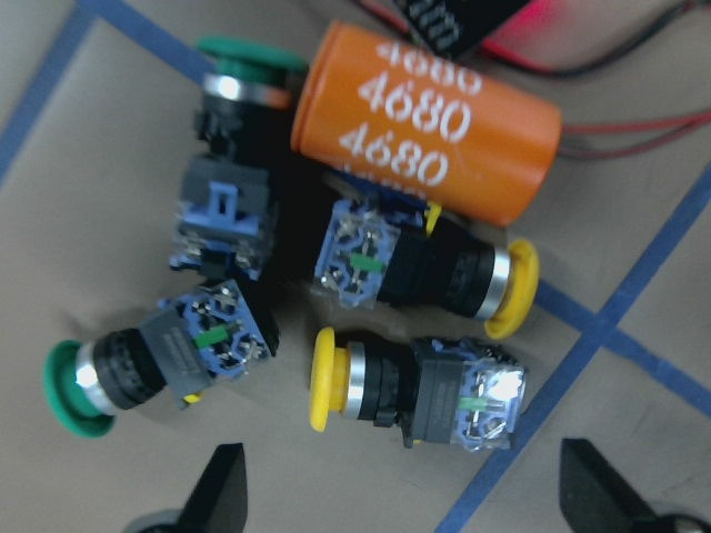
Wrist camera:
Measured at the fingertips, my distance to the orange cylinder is 104 mm.
